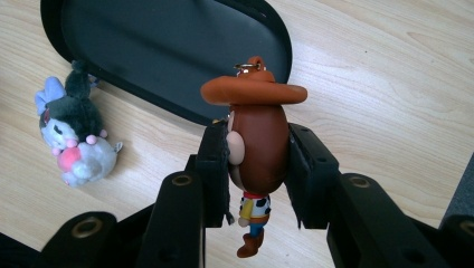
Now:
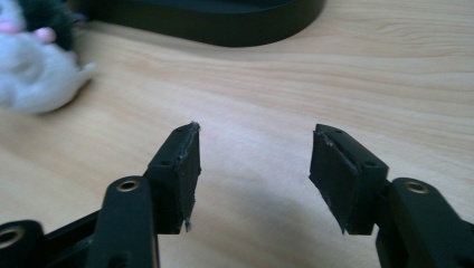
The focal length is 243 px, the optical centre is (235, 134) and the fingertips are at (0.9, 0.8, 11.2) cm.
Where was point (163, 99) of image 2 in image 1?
[171, 167]
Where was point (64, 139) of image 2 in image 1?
[117, 189]
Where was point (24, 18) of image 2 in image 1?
[76, 136]
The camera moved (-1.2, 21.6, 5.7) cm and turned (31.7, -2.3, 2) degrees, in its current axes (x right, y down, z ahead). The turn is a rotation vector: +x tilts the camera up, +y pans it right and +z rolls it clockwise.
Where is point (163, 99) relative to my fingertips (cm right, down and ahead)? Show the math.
Match in image 1: (171, 167)
Lens distortion: small
Corrected for the turn = (171, 167) rotated by (-31.7, 2.3, -2) degrees = (169, 335)
Shift in y = 335 - 99 = 236 px
Pixels from centre = 335 - 134 = 201 px
Depth = (focal length * move down - pixels from centre * move ahead) / shift = (243 * 21.6 - 201 * 5.7) / 236 = (5248.8 - 1145.7) / 236 = 4103.1 / 236 = 17.4 cm
Right of the camera = (x - centre x) * depth / focal length = (163 - 235) * 17.4 / 243 = -5.2 cm
Down from the camera = (y - centre y) * depth / focal length = (99 - 134) * 17.4 / 243 = -2.5 cm
Offset = (right, down, depth) - fingertips = (-5.2, -2.5, 17.4) - (0.9, 0.8, 11.2) = (-6.1, -3.3, 6.2) cm
Between the fingers? no
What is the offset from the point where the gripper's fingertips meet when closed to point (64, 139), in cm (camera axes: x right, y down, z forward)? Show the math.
Match in image 1: (117, 189)
Lens distortion: small
Corrected for the turn = (117, 189) rotated by (-31.7, 2.3, -2) degrees = (94, 375)
Shift in y = 375 - 139 = 236 px
Pixels from centre = 375 - 134 = 241 px
Depth = (focal length * move down - pixels from centre * move ahead) / shift = (243 * 21.6 - 241 * 5.7) / 236 = (5248.8 - 1373.7) / 236 = 3875.1 / 236 = 16.4 cm
Right of the camera ~ -11.7 cm
Down from the camera ~ 0.3 cm
Offset = (right, down, depth) - fingertips = (-11.7, 0.3, 16.4) - (0.9, 0.8, 11.2) = (-12.6, -0.5, 5.2) cm
Between the fingers? no
